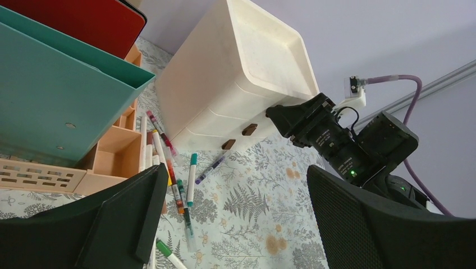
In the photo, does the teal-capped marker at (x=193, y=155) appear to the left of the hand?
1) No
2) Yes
2
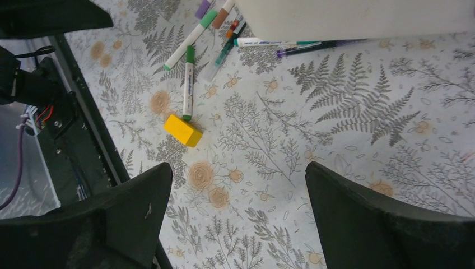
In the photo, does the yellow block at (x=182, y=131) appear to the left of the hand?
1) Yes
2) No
1
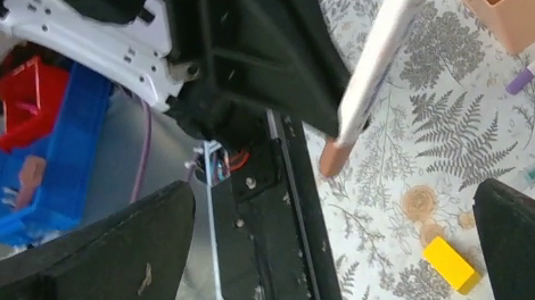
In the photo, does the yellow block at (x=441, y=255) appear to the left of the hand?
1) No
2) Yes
1
